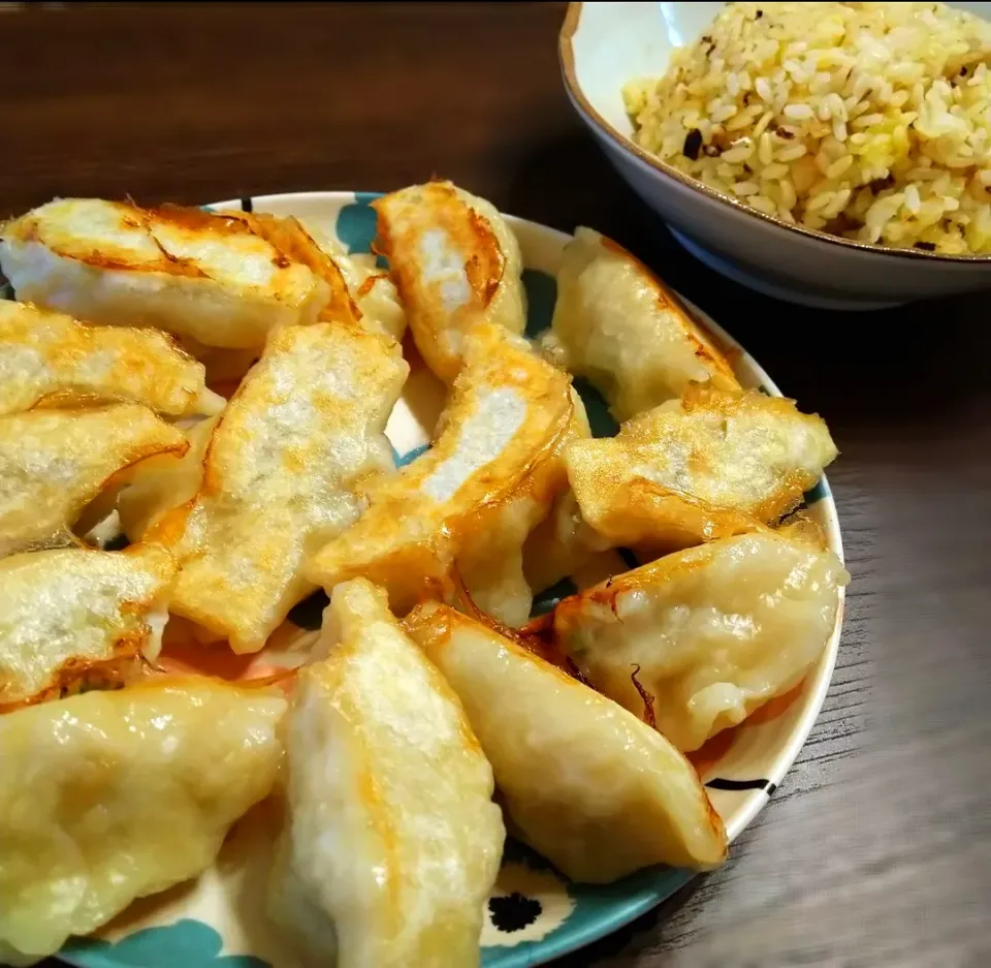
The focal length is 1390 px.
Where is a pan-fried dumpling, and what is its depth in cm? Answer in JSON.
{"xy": [384, 802], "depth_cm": 25.9}
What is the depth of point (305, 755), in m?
0.27
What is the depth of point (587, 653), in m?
0.31
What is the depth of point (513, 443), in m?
0.33
